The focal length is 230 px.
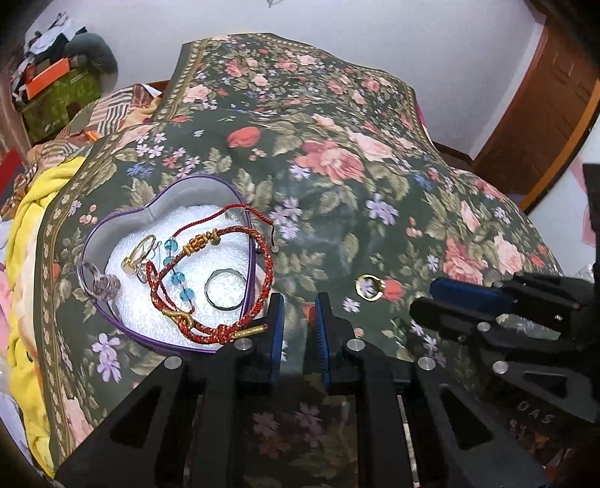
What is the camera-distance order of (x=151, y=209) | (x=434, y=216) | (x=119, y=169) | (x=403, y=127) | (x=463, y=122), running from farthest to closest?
(x=463, y=122) > (x=403, y=127) > (x=434, y=216) > (x=119, y=169) > (x=151, y=209)

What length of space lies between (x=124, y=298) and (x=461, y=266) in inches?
10.78

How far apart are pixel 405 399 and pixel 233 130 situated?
221 mm

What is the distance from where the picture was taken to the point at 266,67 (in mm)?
462

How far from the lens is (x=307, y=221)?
0.535ft

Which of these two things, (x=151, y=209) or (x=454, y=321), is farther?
(x=151, y=209)

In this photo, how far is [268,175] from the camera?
0.551ft

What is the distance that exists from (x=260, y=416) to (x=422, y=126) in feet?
2.740

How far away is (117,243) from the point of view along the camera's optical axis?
121 millimetres

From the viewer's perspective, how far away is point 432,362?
6.4 centimetres

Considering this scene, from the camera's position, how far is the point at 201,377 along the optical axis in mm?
63

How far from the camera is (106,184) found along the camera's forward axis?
0.139 meters

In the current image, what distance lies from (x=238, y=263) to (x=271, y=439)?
0.101 m

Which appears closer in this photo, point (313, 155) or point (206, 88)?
point (313, 155)

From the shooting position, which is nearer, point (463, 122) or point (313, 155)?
point (313, 155)

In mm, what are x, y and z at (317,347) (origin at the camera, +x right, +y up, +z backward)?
(10, -58, -121)

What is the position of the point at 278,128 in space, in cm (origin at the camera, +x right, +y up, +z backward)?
(-2.0, 10.4, -18.9)

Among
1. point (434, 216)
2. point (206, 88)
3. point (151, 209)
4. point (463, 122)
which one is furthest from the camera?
point (463, 122)

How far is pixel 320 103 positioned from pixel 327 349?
36.9 centimetres

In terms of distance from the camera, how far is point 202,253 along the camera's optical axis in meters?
0.132

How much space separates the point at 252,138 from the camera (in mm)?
181

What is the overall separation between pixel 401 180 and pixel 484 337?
0.504 feet

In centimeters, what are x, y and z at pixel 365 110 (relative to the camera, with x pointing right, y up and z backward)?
(16.9, 34.2, -50.9)
